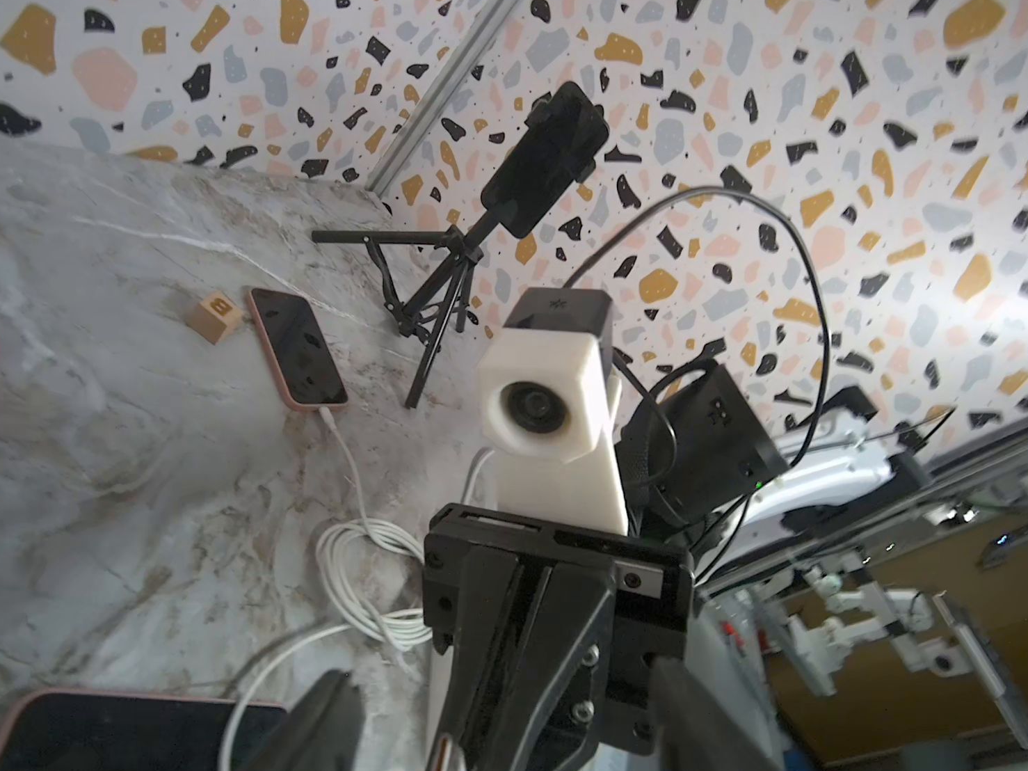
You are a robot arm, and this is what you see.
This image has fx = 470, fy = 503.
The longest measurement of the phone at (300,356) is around 14.5 centimetres.
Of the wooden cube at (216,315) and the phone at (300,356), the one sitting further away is the phone.
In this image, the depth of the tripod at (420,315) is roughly 70.3 centimetres.
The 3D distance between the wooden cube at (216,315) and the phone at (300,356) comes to 9.2 centimetres.
